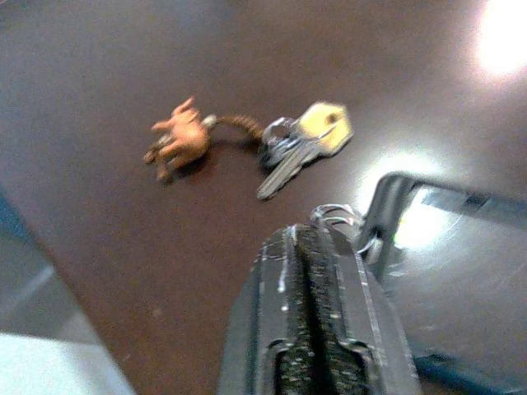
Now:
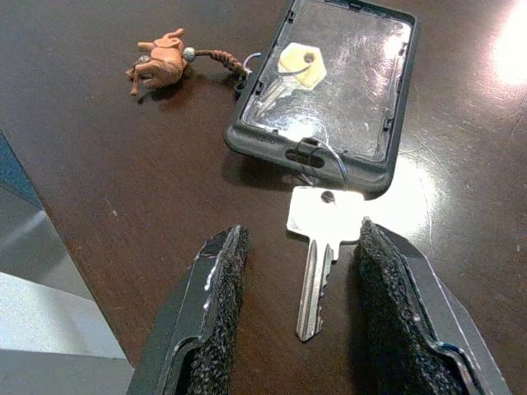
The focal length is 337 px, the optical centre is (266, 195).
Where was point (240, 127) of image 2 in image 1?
moved
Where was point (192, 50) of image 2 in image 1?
[212, 119]
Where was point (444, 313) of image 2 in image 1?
on the gripper
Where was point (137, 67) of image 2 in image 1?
[158, 148]
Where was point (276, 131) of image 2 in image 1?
moved
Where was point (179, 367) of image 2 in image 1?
on the gripper
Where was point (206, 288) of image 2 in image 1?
on the gripper
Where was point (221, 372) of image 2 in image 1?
on the gripper
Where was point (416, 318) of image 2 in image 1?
on the gripper
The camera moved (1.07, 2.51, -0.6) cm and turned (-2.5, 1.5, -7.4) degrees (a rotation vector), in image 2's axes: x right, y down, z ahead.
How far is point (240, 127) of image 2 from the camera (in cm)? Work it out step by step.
In image 1: it moved, so can't triangulate
Estimated depth ≈ 12.8 cm
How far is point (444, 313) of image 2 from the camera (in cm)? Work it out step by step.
In image 1: it moves with the camera, so can't triangulate
Estimated depth ≈ 6.8 cm
